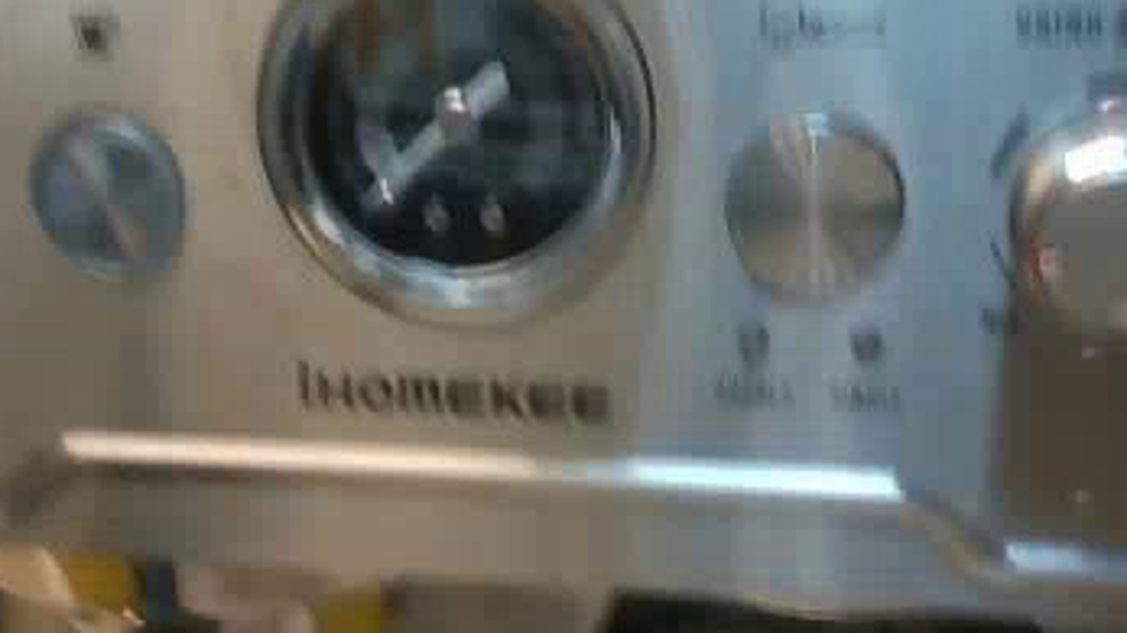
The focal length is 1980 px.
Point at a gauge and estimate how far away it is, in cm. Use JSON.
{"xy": [456, 79], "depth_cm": 23.6}
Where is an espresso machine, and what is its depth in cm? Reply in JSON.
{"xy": [673, 199], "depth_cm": 23.2}
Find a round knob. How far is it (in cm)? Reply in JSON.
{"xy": [1112, 219], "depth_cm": 21.3}
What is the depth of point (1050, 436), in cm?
22.9
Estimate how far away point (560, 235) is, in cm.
23.8
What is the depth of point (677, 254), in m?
0.234
